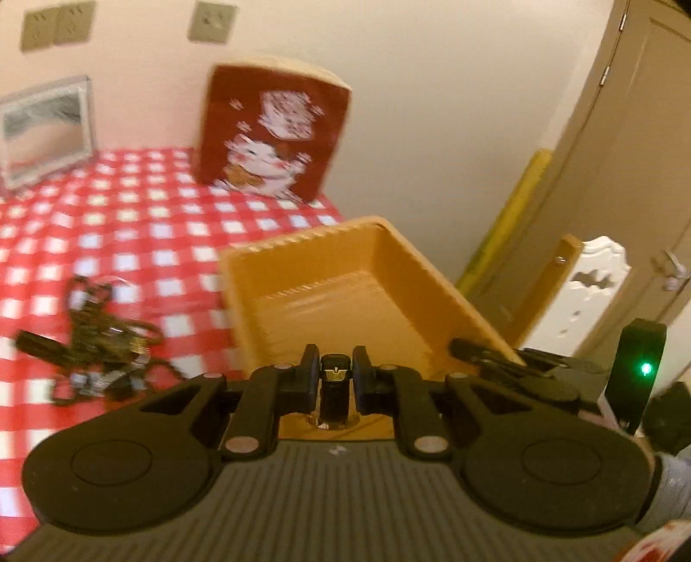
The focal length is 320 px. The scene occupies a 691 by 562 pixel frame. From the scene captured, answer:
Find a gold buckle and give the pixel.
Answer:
[335, 375]

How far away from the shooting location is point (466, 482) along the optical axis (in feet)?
0.153

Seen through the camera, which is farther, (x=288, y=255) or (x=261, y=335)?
(x=288, y=255)

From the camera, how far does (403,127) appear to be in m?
0.853

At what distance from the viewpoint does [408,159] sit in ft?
3.109

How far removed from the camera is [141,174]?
0.492 meters

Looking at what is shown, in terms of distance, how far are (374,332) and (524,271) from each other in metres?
1.348

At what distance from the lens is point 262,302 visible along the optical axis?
0.366 meters

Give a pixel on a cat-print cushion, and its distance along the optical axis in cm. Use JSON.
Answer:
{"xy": [272, 134], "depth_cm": 48.8}

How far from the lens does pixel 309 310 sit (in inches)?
14.53

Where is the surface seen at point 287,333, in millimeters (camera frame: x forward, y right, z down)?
(341, -52, 65)

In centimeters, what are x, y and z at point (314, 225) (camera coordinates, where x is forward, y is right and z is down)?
(52.8, -3.7, -8.0)

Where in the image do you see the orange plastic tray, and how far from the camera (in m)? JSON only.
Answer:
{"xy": [402, 277], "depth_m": 0.371}

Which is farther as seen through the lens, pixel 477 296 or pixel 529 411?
pixel 477 296

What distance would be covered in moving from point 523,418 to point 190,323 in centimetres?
32.5

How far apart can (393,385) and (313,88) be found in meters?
0.474

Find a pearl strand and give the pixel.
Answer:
(104, 346)

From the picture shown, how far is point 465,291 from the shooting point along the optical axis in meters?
1.679

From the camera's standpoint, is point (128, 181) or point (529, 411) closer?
point (529, 411)

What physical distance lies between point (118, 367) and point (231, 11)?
0.643 metres

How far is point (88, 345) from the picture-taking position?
0.763ft
